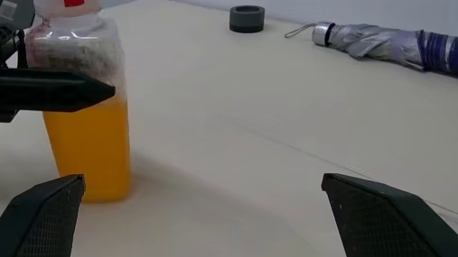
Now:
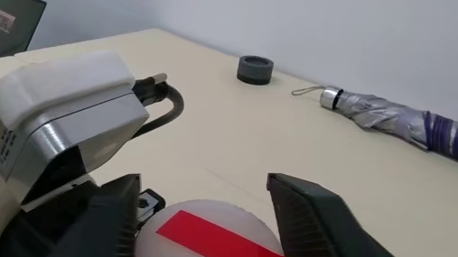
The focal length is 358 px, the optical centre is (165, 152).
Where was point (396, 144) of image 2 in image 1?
[390, 69]
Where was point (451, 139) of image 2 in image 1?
[446, 54]
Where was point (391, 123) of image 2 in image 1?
[384, 48]
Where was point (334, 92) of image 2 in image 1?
[325, 27]
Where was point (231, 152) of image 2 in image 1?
[215, 90]
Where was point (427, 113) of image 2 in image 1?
[421, 32]
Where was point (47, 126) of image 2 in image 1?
moved
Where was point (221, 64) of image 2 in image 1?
[215, 19]
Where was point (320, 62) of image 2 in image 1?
[313, 3]
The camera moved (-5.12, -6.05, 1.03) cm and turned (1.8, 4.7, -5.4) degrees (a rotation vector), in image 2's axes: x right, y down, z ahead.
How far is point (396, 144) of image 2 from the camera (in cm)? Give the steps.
Match in image 1: (390, 69)
Lens distortion: small
Corrected for the turn = (390, 69) rotated by (-1.8, -4.7, 5.4) degrees = (356, 103)
Parallax in y = 103 - 144 = -41 px
Pixels from centre = 103 - 152 = -49 px
Depth = (focal length * move down - pixels from centre * move ahead) / parallax = (358 * (-6.05) - (-49) * 1.03) / (-41) = (-2165.9 - (-50.47)) / (-41) = -2115.43 / (-41) = 51.6 cm
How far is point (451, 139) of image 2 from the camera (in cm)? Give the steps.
Match in image 1: (446, 54)
Lens distortion: too large to triangulate
Depth by eye: about 47.5 cm
